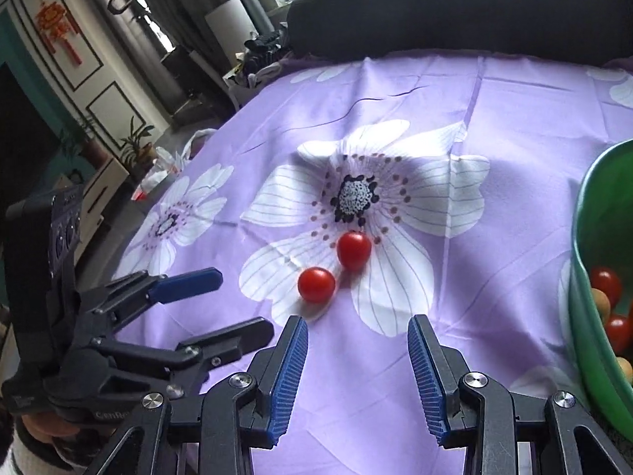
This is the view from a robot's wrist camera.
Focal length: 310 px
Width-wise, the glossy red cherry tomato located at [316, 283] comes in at 2.9 cm.
